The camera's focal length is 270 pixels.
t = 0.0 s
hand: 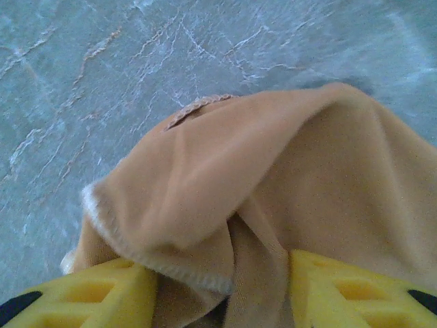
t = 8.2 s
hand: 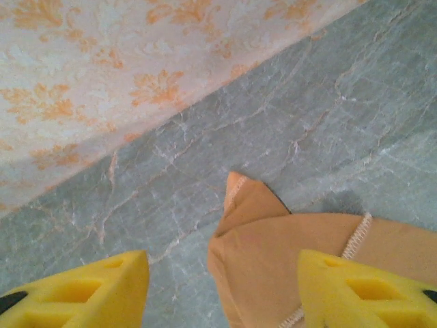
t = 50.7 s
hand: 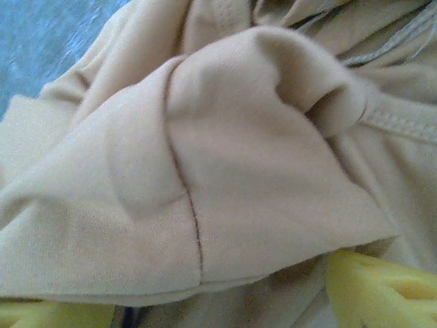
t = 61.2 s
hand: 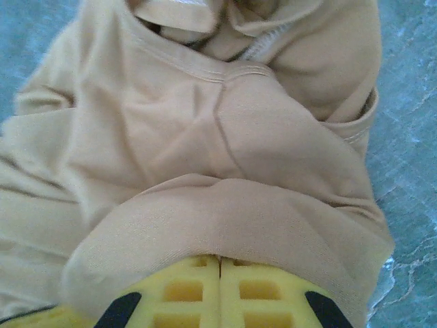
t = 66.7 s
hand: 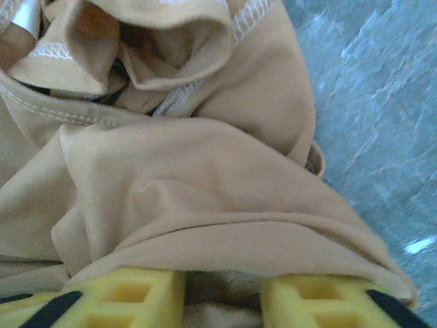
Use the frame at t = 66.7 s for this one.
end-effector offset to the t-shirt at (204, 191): left: 0.6 cm; up: 2.4 cm; forward: 0.9 cm
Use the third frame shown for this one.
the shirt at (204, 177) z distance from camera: 7.5 cm
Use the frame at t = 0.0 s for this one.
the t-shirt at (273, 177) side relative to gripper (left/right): right
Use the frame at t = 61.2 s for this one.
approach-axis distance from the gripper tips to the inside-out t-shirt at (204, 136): 5.8 cm
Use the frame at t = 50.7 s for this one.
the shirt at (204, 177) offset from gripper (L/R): left: 0.5 cm
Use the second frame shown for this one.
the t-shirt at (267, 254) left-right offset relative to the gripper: right: 3.4 cm
